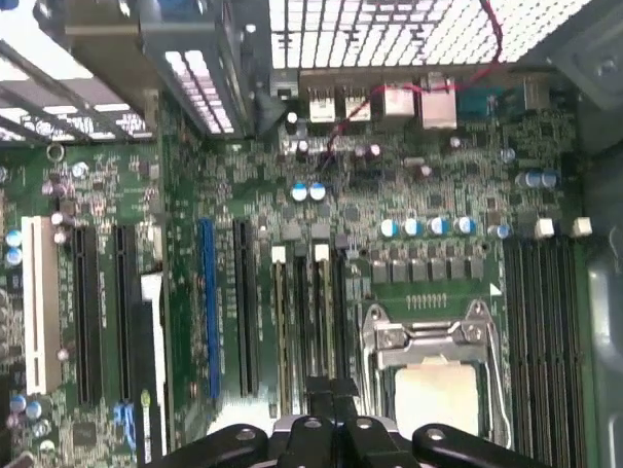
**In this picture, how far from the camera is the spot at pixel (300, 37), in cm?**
15.5 cm

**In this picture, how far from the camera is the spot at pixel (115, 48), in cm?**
11.5 cm

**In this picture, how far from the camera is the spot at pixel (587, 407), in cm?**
22.0 cm

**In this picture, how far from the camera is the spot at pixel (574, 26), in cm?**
15.7 cm

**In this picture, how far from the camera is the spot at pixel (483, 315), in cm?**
21.9 cm

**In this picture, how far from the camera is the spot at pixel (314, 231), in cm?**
21.3 cm

